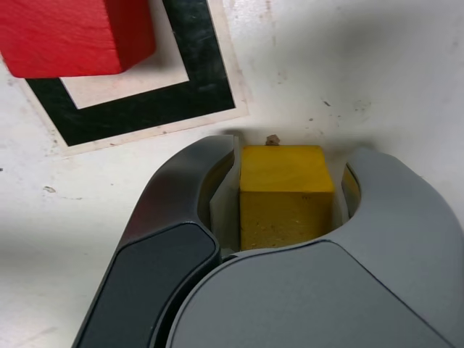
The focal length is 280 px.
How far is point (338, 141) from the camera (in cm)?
13.9
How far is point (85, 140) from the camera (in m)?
0.15
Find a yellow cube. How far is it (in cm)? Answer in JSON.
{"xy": [286, 204], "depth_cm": 11.0}
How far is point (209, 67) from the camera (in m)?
0.12
